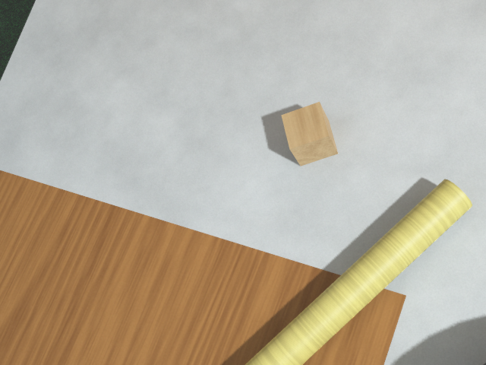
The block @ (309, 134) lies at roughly 48.1 cm from the camera.
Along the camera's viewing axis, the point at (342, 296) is 43.0 cm out.
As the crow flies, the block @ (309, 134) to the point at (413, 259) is 11.4 cm.
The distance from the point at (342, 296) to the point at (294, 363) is 5.2 cm.
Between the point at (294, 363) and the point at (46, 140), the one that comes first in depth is the point at (294, 363).
